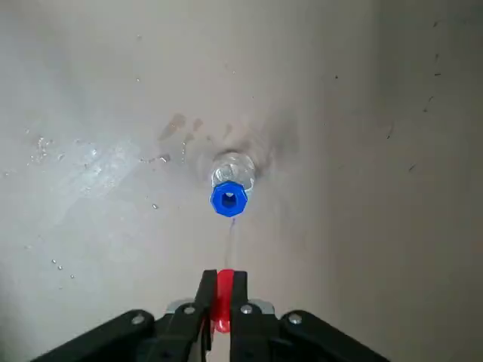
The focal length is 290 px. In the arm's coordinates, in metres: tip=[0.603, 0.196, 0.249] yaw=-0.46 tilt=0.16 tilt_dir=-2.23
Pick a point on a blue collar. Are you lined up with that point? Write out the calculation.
Blue collar: at (228, 197)
Spot straight below the gripper: (238, 200)
Gap right in the image ≈ -0.011 m
Gap up in the image ≈ 0.000 m
Image right, in the arm's axes = (cos(yaw), sin(yaw)) = (cos(-0.46), sin(-0.46)) = (0.896, -0.444)
Image up, in the arm's axes = (-sin(yaw), cos(yaw)) = (0.444, 0.896)
Move = gap right × image right + gap up × image up = -0.011 × (0.896, -0.444) + 0.000 × (0.444, 0.896) = (-0.010, 0.005) m
Goal = tip + move = (0.603, 0.196) + (-0.010, 0.005) = (0.593, 0.201) m
Length of the move = √((-0.010)² + 0.005²) = 0.011 m
Lined up (within 0.02 m)? 0.011 < 0.02, so yes
